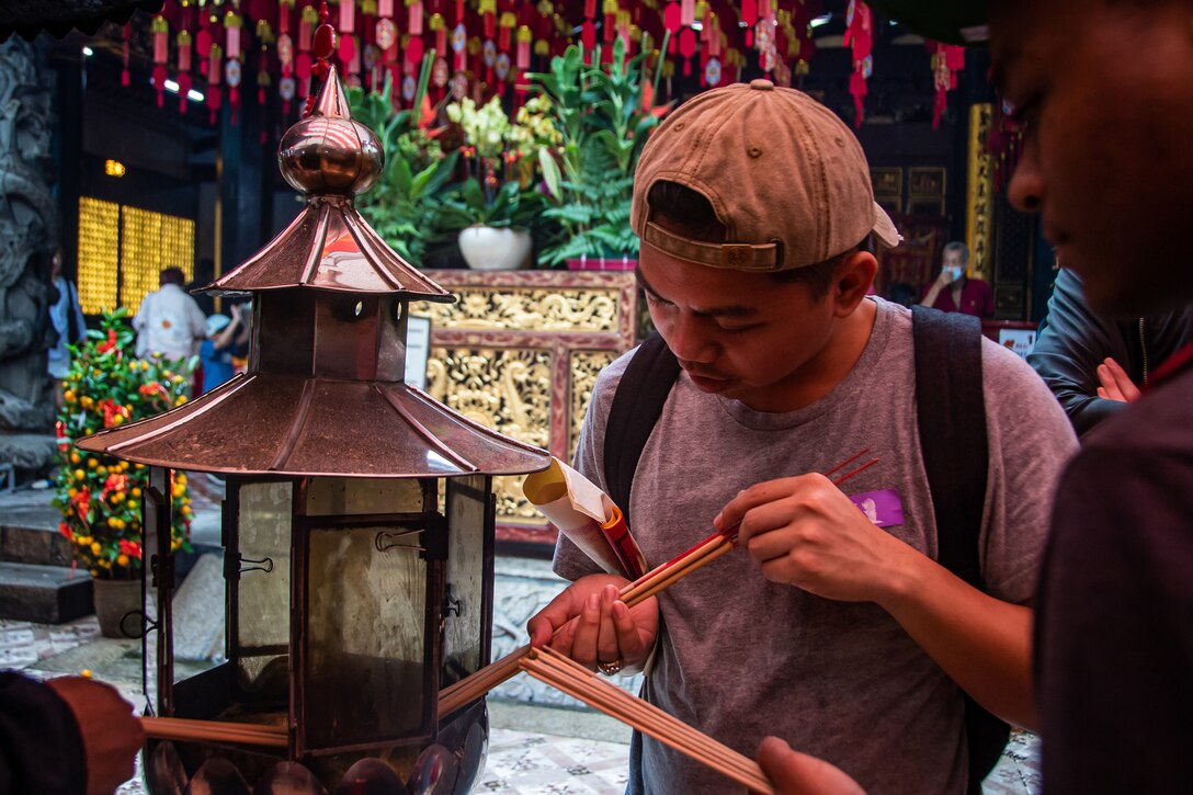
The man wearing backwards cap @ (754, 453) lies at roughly 1.470 m from the camera.
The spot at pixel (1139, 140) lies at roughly 0.885 m from the camera.
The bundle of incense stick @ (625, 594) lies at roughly 1.436 m from the camera.
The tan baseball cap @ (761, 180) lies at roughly 1.298 m from the camera.
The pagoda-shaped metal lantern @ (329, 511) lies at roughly 1.651 m from the camera.
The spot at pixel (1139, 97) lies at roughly 0.882 m from the camera.
